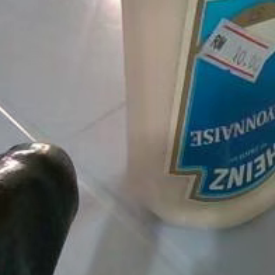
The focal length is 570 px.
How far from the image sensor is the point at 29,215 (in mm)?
83

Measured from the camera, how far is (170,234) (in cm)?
19.0

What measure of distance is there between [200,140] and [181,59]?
26 mm

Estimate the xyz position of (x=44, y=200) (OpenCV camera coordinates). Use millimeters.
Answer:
(-14, 9, 89)

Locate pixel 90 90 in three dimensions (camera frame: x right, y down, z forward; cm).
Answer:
(-2.1, -2.2, 26.8)

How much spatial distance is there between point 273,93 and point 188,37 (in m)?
0.04

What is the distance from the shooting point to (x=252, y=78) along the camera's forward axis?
5.88 inches

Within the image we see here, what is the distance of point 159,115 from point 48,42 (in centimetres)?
17.5

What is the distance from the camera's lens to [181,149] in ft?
0.51

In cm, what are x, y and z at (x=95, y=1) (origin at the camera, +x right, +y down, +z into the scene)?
(-2.4, -8.1, 34.8)

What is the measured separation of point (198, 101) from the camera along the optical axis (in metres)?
0.15

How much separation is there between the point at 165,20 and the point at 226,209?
0.216ft

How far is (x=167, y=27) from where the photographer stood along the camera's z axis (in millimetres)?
134

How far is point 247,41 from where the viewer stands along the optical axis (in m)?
0.14

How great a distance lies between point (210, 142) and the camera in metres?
0.15

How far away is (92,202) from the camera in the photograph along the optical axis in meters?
0.21
